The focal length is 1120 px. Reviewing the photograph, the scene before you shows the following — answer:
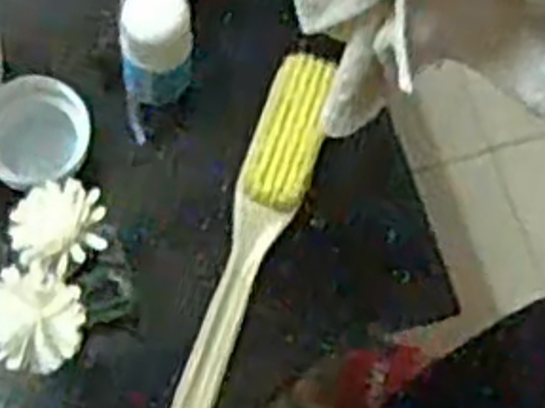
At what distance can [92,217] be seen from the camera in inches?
20.91

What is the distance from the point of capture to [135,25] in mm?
569

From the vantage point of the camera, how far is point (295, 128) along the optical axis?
23.62 inches

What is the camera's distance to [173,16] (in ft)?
1.858

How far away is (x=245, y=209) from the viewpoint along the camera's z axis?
24.41 inches
